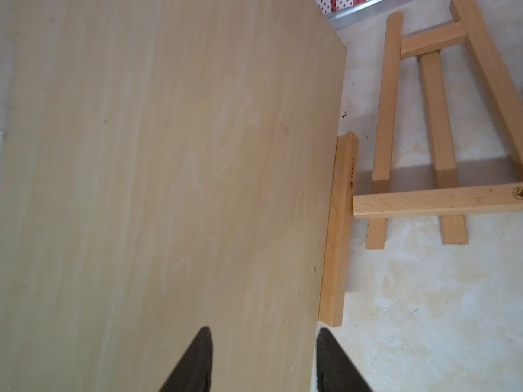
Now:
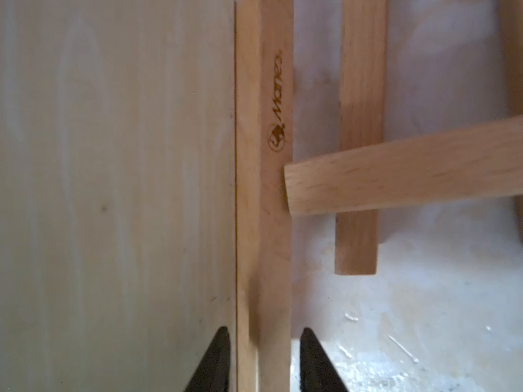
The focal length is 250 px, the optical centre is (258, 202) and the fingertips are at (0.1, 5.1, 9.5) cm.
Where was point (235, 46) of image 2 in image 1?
[336, 152]
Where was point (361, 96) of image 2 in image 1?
[380, 177]
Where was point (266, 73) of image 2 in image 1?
[349, 164]
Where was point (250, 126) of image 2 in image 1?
[341, 180]
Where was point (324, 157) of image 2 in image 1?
[368, 195]
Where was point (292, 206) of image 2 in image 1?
[355, 211]
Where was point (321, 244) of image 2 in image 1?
[356, 242]
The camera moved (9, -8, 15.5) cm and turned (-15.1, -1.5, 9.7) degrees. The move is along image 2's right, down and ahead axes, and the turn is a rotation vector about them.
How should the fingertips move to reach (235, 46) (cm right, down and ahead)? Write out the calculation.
In image 1: (336, 152)
Lens distortion: small
Corrected for the turn = (336, 152) rotated by (15.1, 1.5, -9.7) degrees = (335, 62)
Disparity in x = 335 − 235 = 100 px
Pixels from centre = 335 − 258 = 77 px
Depth = (focal length × move right − pixels from centre × move ahead) ÷ disparity = (250 × 9 − 77 × 15.5) ÷ 100 = (2250 − 1193.5) ÷ 100 = 1056.5 ÷ 100 = 10.6 cm
Right of the camera ≈ -1.0 cm
Down from the camera ≈ -6.2 cm
From the fingertips = (right, down, depth) − fingertips = (-1.0, -6.2, 10.6) − (0.1, 5.1, 9.5) = (-1.1, -11.3, 1.1) cm
If I closed now, would that point be between the fingertips? no
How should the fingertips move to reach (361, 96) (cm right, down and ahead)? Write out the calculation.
In image 1: (380, 177)
Lens distortion: small
Corrected for the turn = (380, 177) rotated by (15.1, 1.5, -9.7) degrees = (386, 83)
Disparity in x = 386 − 361 = 25 px
Pixels from centre = 386 − 258 = 128 px
Depth = (focal length × move right − pixels from centre × move ahead) ÷ disparity = (250 × 9 − 128 × 15.5) ÷ 25 = (2250 − 1984) ÷ 25 = 266 ÷ 25 = 10.6 cm
Right of the camera ≈ 4.3 cm
Down from the camera ≈ -4.2 cm
From the fingertips = (right, down, depth) − fingertips = (4.3, -4.2, 10.6) − (0.1, 5.1, 9.5) = (4.2, -9.3, 1.1) cm
If I closed now, would that point be between the fingertips? no
